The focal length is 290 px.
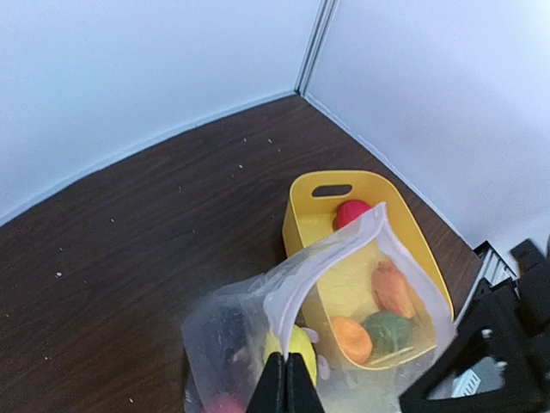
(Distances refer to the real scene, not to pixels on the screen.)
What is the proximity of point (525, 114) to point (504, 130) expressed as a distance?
62 millimetres

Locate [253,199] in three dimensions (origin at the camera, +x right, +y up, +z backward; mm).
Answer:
(-56, 31, -556)

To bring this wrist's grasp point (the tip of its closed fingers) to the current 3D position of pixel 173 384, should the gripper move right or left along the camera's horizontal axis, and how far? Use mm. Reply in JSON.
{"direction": "left", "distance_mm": 155}

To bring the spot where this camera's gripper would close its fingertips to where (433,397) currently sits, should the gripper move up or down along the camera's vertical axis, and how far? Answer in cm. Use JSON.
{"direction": "down", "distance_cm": 4.6}

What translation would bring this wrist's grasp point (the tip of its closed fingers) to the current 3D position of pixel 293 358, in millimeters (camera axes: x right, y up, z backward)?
(3, 7, 8)

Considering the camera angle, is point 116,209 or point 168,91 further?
point 168,91

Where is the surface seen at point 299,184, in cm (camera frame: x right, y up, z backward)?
(2.8, 5.0, -46.4)

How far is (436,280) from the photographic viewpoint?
407 mm

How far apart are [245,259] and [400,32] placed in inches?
24.26

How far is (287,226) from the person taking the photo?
1.495 feet

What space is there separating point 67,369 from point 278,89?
82.8cm

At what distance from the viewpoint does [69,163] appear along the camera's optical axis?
1.534 ft

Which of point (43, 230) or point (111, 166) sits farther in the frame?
point (111, 166)

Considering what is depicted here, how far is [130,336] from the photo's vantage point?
1.188 ft

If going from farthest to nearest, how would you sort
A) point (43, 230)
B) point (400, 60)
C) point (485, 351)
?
1. point (400, 60)
2. point (43, 230)
3. point (485, 351)

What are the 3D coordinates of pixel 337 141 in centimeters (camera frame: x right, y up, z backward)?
(14.2, 19.0, -72.1)

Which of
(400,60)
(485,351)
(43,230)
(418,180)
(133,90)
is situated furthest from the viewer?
(418,180)

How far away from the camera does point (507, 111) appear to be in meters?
0.46

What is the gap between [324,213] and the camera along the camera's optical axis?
1.820 ft

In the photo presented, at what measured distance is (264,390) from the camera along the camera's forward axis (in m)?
0.07

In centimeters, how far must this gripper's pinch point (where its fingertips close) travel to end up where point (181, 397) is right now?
34.4

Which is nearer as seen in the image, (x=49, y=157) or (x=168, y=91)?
(x=49, y=157)

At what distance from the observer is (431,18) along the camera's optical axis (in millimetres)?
481

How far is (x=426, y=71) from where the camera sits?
22.00 inches

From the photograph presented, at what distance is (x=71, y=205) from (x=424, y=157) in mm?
807

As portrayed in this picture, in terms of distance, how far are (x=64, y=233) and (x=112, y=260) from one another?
0.389 ft

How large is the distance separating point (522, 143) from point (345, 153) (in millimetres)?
432
